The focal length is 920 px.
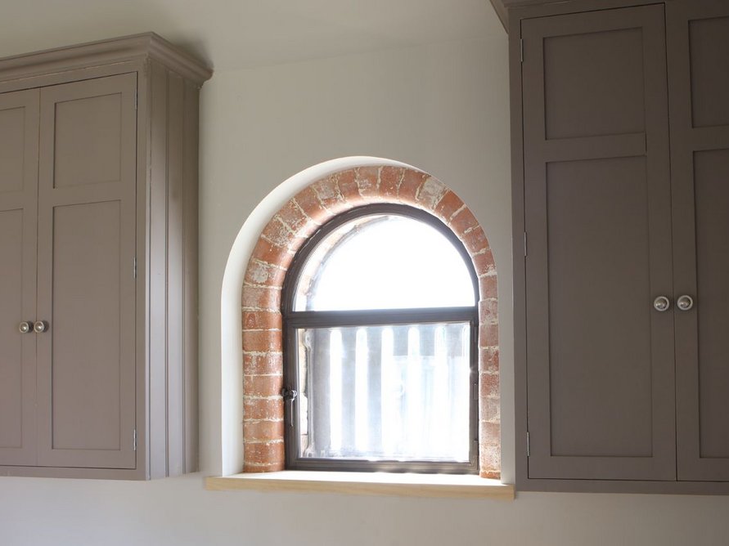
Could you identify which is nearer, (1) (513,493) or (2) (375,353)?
(1) (513,493)

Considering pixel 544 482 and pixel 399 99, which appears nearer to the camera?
pixel 544 482

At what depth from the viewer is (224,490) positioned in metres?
3.19

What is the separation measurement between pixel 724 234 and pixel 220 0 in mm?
1692

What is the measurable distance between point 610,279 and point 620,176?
279 millimetres

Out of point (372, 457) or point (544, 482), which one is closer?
point (544, 482)

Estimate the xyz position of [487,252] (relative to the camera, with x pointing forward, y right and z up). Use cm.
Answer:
(304, 41, 7)

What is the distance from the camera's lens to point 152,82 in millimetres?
3046

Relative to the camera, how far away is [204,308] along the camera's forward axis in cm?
327

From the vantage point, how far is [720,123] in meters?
2.42

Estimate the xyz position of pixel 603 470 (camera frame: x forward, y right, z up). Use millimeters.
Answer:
(2420, 632, -523)

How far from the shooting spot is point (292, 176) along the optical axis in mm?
3211

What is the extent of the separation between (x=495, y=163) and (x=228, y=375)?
1200 millimetres

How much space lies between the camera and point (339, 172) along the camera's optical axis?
3307 mm

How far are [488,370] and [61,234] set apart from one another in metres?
1.50

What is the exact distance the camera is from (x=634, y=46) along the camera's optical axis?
2.49 meters

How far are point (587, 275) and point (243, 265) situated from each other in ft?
4.52

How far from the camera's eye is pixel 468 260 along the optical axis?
3225 millimetres

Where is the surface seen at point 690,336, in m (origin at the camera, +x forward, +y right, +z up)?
(2.40, 0.85, -0.17)

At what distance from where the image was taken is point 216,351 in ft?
10.6

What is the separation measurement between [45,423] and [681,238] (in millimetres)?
2075
